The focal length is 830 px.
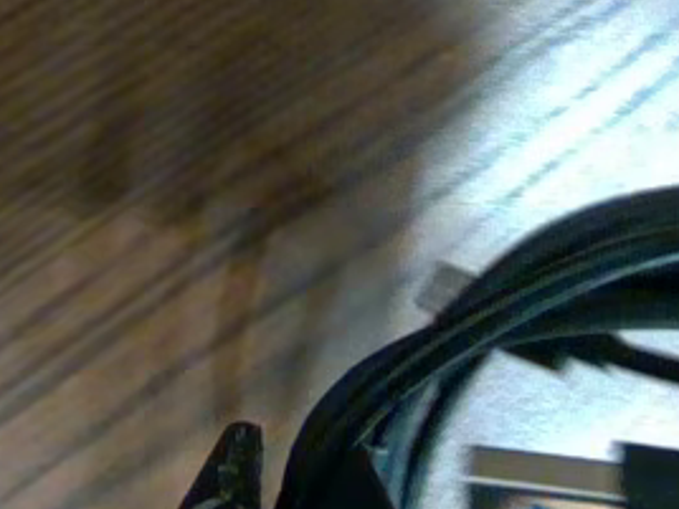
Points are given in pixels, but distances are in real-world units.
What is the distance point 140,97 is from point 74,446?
0.160 feet

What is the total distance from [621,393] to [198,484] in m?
0.113

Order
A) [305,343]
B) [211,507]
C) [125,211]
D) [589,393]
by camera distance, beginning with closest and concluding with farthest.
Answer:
1. [211,507]
2. [125,211]
3. [305,343]
4. [589,393]

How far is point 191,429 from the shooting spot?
12.3cm

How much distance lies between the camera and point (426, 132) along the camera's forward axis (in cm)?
13.0

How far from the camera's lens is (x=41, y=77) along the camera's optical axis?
0.315 ft

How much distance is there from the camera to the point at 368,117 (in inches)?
4.84

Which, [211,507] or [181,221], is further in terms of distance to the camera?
[181,221]

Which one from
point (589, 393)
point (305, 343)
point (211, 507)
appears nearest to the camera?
point (211, 507)

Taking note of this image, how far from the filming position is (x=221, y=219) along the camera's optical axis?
11.5cm

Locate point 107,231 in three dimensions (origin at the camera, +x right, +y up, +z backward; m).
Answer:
(-0.030, 0.003, -0.107)

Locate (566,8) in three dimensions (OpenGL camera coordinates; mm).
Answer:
(38, 41, -137)

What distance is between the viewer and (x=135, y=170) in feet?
0.348

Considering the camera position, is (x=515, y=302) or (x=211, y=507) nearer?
(x=211, y=507)

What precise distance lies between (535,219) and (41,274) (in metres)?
0.086

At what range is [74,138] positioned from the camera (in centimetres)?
10.0

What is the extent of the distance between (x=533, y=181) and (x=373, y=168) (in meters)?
0.034

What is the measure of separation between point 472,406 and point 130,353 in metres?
0.062

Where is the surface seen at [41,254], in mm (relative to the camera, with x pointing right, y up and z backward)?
(-38, 0, -103)

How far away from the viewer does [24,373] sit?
10.7 cm

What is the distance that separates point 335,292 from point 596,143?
0.058 metres

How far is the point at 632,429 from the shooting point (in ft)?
0.574

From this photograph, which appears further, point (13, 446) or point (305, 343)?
point (305, 343)
